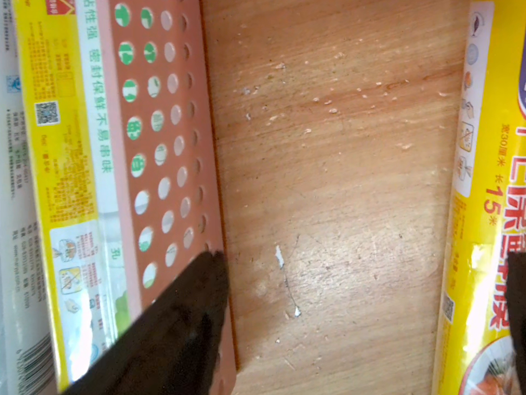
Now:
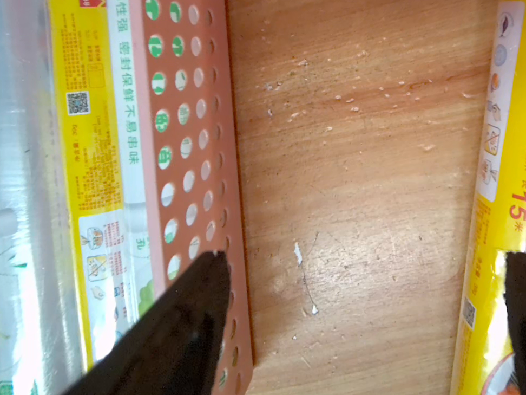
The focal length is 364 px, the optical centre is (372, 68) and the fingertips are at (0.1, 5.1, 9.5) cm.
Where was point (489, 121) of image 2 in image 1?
[463, 119]
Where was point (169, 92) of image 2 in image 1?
[141, 99]
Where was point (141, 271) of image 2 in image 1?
[117, 282]
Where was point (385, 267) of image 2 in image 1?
[367, 266]
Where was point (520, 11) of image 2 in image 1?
[490, 10]
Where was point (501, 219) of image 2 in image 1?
[477, 214]
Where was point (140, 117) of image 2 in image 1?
[111, 125]
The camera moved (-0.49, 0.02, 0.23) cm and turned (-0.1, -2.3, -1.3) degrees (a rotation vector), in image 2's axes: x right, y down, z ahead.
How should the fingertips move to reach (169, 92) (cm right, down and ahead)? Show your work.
Same point in image 1: (141, 99)
Lens distortion: small
With the camera's turn undone = (141, 99) rotated by (0.1, 2.3, 1.3) degrees = (160, 93)
Shift in x = 160 − 169 = -9 px, too small to triangulate
Depth by eye ≈ 15.8 cm
Right of the camera = (x − centre x) × depth / focal length = (169 − 372) × 15.8 / 364 = -8.8 cm
Down from the camera = (y − centre y) × depth / focal length = (92 − 68) × 15.8 / 364 = 1.0 cm
Offset = (right, down, depth) − fingertips = (-8.8, 1.0, 15.8) − (0.1, 5.1, 9.5) = (-8.9, -4.1, 6.3) cm
Would closing now pinch that exact spot? no
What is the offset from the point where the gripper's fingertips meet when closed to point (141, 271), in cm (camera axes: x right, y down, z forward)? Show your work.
Same point in image 1: (117, 282)
Lens distortion: small
With the camera's turn undone = (117, 282) rotated by (0.1, 2.3, 1.3) degrees = (134, 270)
Shift in x = 134 − 141 = -7 px, too small to triangulate
Depth by eye ≈ 18.0 cm
Right of the camera ≈ -11.5 cm
Down from the camera ≈ 9.4 cm
Offset = (right, down, depth) − fingertips = (-11.5, 9.4, 18.0) − (0.1, 5.1, 9.5) = (-11.6, 4.3, 8.5) cm
Would closing now pinch that exact spot? no
